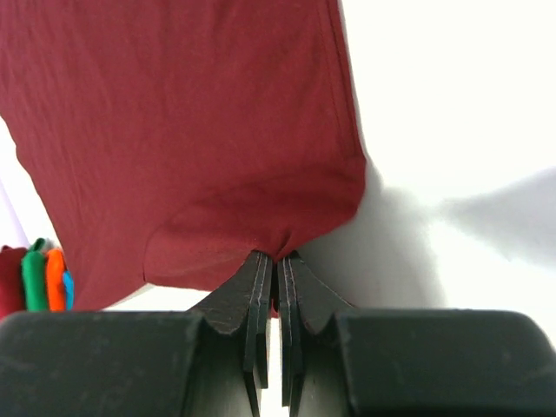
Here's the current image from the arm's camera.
**Seen from the camera, which is farther off, the maroon cloth at <175, 113> or the spot at <140, 337>?**
The maroon cloth at <175, 113>.

**How far away does the spot at <200, 67> sit from the point where this was shot in cm?**
22.8 cm.

**Can you tell how far the spot at <265, 128> is from the camera in cm?**
20.7 cm.

**Tell me whether the spot at <509, 307> is closer to the camera than the spot at <58, 285>.**
Yes.

